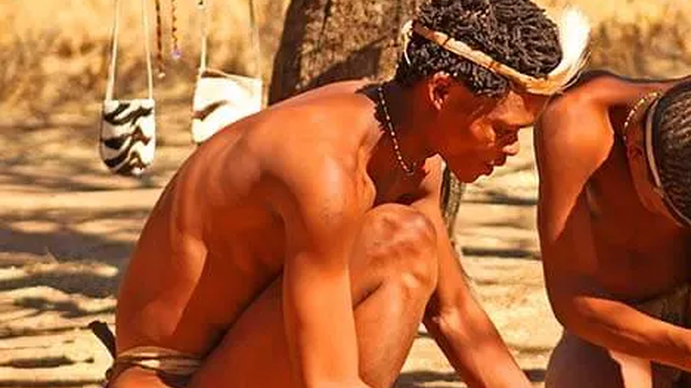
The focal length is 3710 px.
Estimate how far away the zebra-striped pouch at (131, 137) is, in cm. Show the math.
Opposite edges: (127, 99), (127, 176)
True span ≈ 17.9 cm
Apparent span = 176 − 99 = 77 px
Distance = focal length × true span ÷ apparent span = 3710 × 17.9 ÷ 77 = 862.5 cm
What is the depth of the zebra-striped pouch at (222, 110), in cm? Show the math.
Opposite edges: (204, 71), (204, 141)
True span ≈ 16.3 cm
Apparent span = 141 − 71 = 70 px
Distance = focal length × true span ÷ apparent span = 3710 × 16.3 ÷ 70 = 863.9 cm
